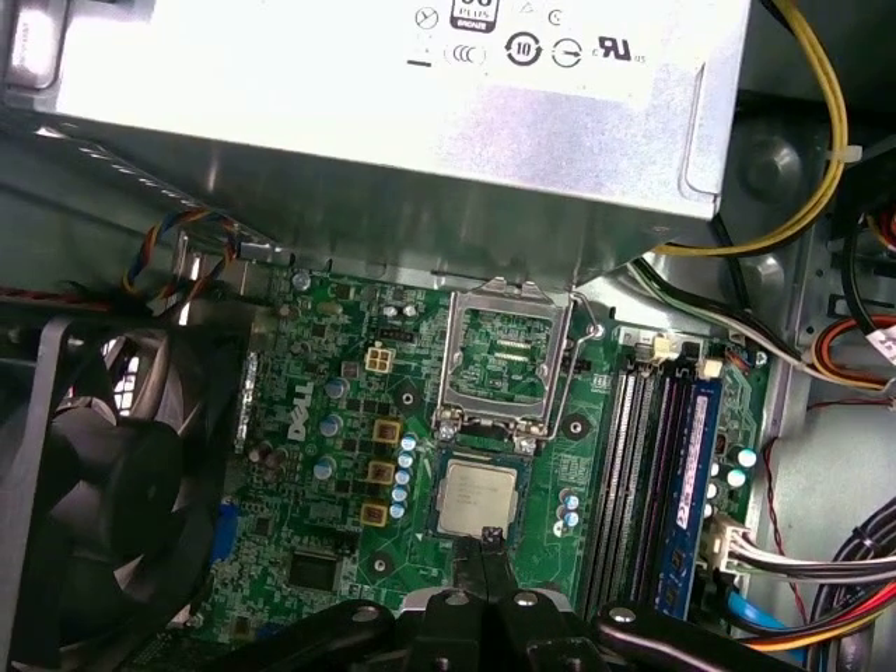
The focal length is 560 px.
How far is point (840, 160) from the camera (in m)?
0.172
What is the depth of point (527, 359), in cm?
24.4
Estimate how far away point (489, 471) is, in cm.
24.1
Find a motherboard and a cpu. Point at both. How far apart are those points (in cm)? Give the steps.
Motherboard: at (322, 461), depth ≈ 24.2 cm
Cpu: at (476, 496), depth ≈ 24.0 cm
Gap in the image plane ≈ 6.9 cm
Depth gap = 24.2 − 24.0 = 0.2 cm
Total distance = √(gap in the image plane² + depth gap²) = √(6.9² + 0.2²) = 6.9 cm
